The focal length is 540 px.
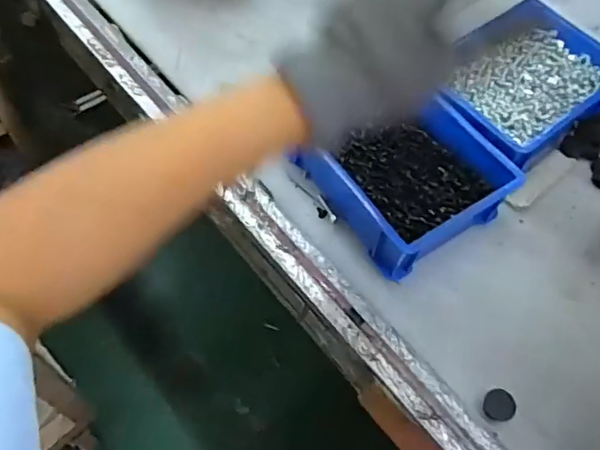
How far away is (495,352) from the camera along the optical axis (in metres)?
0.467

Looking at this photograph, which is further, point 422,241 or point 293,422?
point 293,422

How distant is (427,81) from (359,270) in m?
0.255

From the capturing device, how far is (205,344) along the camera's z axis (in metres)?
1.209

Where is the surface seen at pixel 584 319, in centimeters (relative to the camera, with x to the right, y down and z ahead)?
(25.3, 8.4, 48.1)

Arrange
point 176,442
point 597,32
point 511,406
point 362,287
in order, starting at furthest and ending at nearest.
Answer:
1. point 176,442
2. point 597,32
3. point 362,287
4. point 511,406

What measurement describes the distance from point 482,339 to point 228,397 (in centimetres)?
81.4

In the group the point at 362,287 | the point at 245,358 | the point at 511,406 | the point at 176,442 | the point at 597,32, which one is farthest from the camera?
the point at 245,358

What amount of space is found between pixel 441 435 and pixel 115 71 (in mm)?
502

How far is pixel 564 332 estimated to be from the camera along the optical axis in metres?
0.476

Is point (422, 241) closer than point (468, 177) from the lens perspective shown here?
Yes

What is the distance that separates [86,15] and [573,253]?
0.604 m

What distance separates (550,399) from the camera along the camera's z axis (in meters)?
0.450

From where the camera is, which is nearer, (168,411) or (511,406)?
(511,406)

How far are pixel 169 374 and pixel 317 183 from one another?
0.766m

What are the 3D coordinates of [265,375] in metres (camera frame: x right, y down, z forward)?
(-0.078, 0.336, 1.212)

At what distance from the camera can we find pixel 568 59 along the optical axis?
59.6 centimetres

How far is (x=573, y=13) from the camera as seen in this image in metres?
0.706

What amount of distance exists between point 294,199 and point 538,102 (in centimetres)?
27.5

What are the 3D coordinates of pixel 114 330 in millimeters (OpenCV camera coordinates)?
(-384, 218, 1122)

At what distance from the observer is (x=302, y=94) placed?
10.46 inches

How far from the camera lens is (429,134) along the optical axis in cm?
55.3

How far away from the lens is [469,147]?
1.705ft
